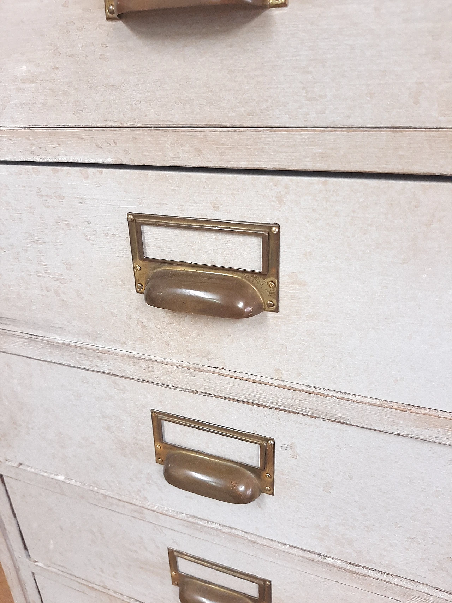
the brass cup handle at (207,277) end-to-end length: 0.085m
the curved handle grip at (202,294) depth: 0.387m
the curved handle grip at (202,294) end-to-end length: 0.068m
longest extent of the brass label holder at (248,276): 0.086m
